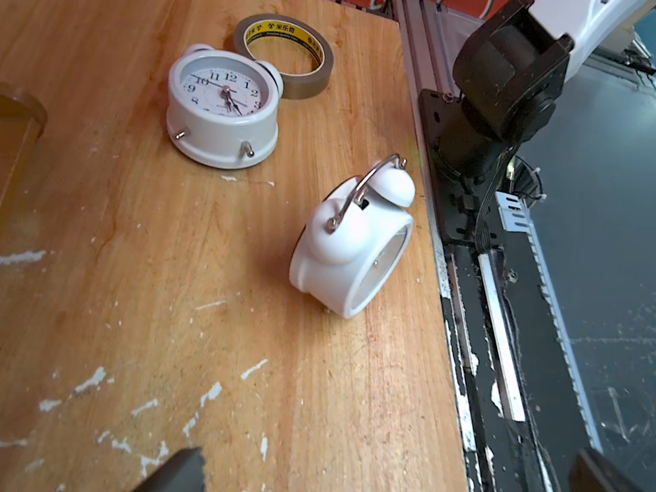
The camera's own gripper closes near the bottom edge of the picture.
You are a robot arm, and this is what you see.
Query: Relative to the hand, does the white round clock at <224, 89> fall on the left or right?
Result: Left
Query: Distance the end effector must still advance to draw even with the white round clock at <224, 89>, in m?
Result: 0.267m
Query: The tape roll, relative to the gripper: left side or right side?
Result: Left
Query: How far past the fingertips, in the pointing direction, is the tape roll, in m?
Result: 0.396m
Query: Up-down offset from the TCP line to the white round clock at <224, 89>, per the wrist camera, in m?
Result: Up by 0.054m
